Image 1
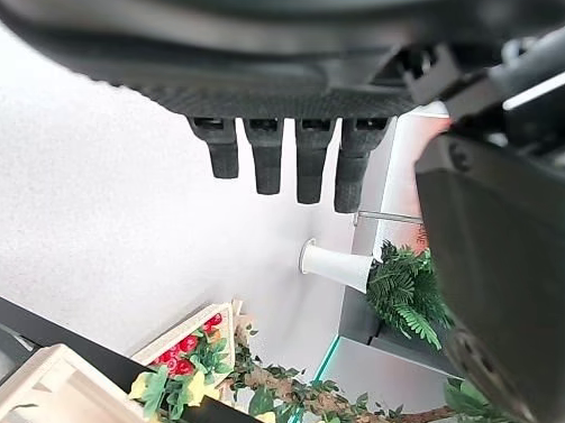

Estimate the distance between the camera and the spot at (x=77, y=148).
approx. 0.737 m
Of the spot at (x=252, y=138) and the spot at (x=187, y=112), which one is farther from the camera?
the spot at (x=252, y=138)
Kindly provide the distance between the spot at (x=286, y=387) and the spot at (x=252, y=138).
approx. 1.178 m
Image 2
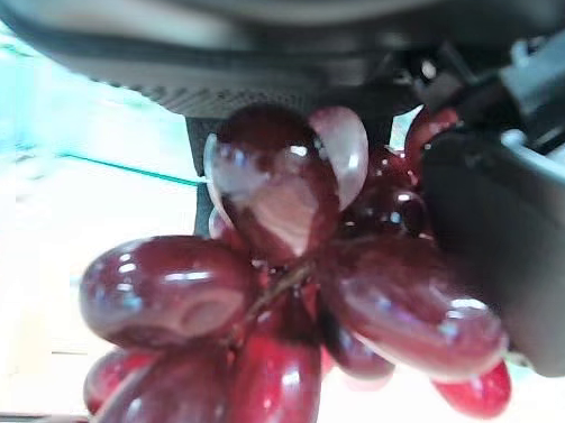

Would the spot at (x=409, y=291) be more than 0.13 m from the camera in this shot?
no
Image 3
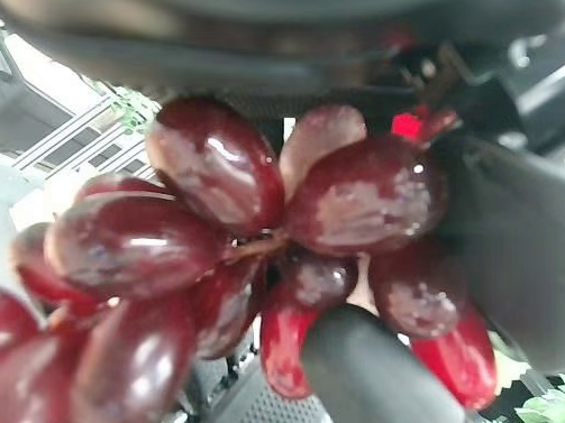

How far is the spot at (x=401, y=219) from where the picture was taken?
approx. 0.076 m
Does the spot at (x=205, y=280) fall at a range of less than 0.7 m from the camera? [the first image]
no
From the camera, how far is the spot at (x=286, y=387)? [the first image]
approx. 1.137 m
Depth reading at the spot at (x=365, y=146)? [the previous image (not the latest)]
approx. 0.086 m
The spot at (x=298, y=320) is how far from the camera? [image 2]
approx. 0.082 m
